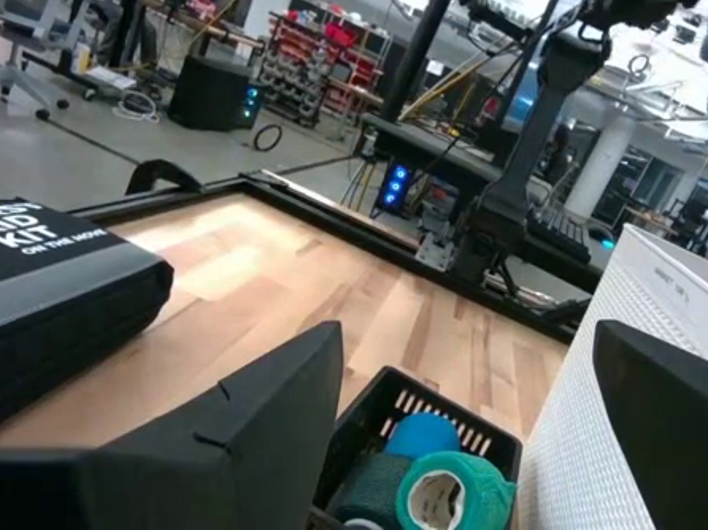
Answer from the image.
Question: Lining up with the blue tub @ x=426, y=433 — what's the left/right and up/down move for the gripper (centimeters)? Return JSON. Use signs: + is right and up.
Answer: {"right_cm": -1.1, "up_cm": -17.1}

Question: For the fingers to point straight at the green tub @ x=446, y=491, how much horizontal and vertical travel is needed (centimeters)? Return JSON. Positive means right and up.
Answer: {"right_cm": 0.0, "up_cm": -15.4}

